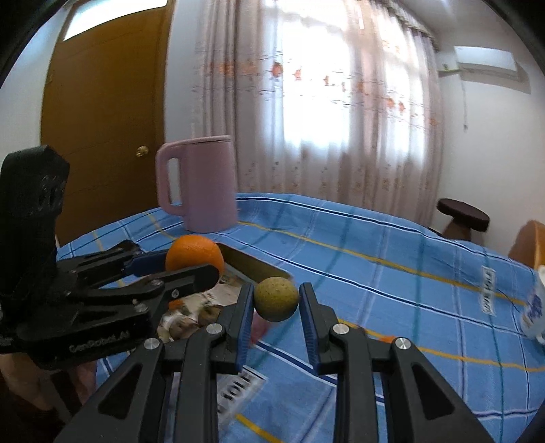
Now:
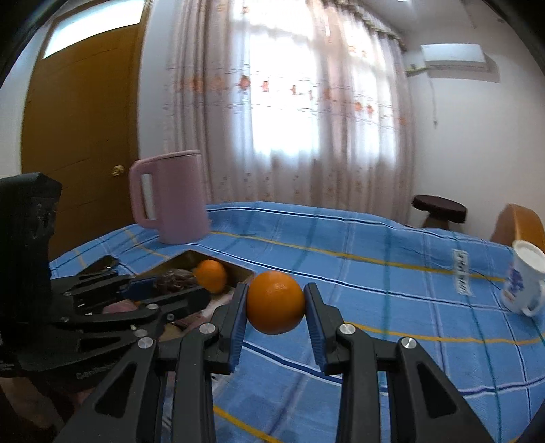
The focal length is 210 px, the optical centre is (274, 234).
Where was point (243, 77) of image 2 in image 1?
[275, 64]
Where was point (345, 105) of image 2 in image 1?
[377, 100]
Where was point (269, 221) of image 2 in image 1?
[301, 216]
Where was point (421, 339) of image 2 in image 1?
[446, 357]
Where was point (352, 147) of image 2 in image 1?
[381, 144]
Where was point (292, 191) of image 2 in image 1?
[319, 183]
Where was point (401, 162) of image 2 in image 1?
[428, 163]
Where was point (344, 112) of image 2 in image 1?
[376, 107]
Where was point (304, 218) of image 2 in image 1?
[337, 216]
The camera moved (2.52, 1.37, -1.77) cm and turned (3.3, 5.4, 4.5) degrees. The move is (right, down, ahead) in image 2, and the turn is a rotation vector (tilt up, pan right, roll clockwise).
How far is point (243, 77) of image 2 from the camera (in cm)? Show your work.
Match in image 1: (275, 64)
Lens distortion: too large to triangulate
Depth ≈ 91.9 cm
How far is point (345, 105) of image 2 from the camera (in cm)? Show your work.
Match in image 1: (377, 100)
Lens distortion: too large to triangulate
Depth ≈ 128.6 cm
